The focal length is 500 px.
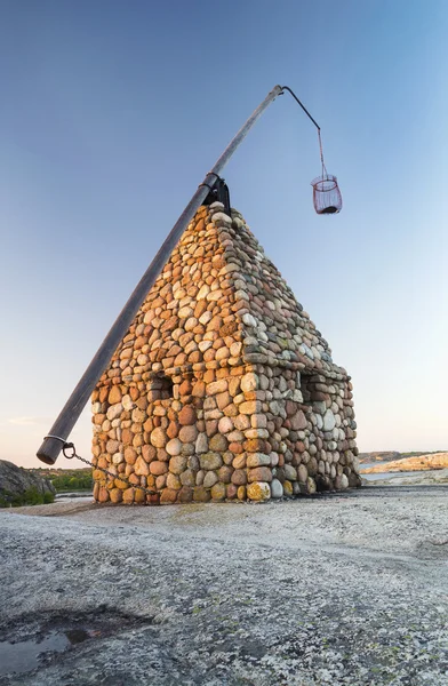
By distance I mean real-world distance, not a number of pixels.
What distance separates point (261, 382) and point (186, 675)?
5.07 metres

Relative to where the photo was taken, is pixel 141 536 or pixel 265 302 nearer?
pixel 141 536

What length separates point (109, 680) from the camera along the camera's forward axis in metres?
1.67

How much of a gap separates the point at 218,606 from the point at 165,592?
0.38 meters

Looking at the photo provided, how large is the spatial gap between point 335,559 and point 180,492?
13.4 ft

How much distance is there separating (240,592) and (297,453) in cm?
490

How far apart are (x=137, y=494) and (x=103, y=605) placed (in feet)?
16.7

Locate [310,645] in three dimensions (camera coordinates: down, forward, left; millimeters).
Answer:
(1118, 1854, -319)

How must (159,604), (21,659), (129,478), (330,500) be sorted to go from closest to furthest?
(21,659), (159,604), (330,500), (129,478)

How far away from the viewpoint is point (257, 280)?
321 inches

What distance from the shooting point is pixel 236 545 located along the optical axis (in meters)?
3.57

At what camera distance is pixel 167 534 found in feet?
13.7

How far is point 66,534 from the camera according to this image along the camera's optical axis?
12.9 feet

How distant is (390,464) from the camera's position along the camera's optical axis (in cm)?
1680

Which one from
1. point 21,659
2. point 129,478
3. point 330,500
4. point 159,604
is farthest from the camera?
point 129,478

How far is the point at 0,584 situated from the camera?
9.55 feet

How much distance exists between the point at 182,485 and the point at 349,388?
3.75 meters

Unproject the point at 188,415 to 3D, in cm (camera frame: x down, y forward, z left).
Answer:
(103, 712, 51)

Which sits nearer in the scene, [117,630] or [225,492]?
[117,630]

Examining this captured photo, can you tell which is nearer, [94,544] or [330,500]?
[94,544]

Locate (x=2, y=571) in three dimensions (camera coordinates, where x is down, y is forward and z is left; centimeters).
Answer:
(142, 312, 138)

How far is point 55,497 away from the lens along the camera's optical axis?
11.7 metres

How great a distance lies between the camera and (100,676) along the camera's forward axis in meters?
1.71
